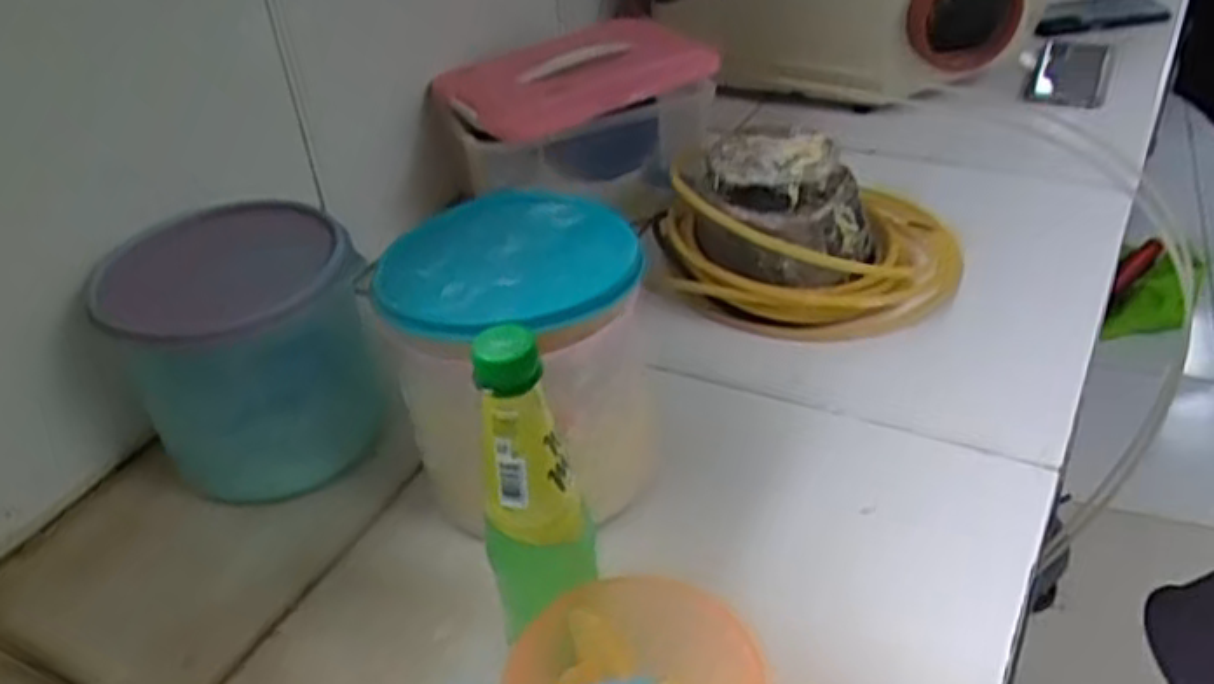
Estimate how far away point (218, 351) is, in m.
0.641
